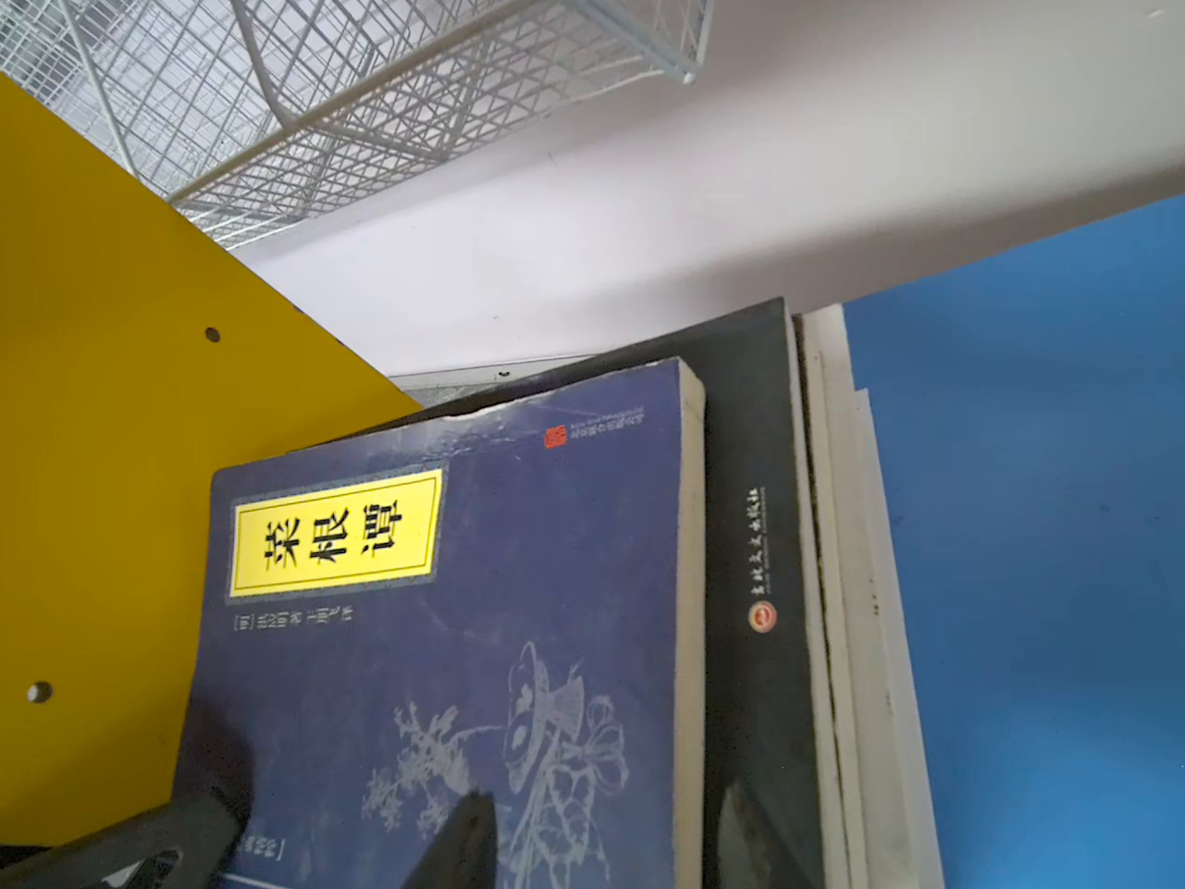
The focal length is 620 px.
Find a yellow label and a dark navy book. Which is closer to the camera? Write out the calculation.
Yellow label: pixel (351, 534), depth ≈ 19.3 cm
Dark navy book: pixel (450, 615), depth ≈ 16.3 cm
Depths: 16.3 < 19.3
Closer: dark navy book
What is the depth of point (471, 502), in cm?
17.1
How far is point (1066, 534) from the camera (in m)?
0.18
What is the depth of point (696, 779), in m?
0.12
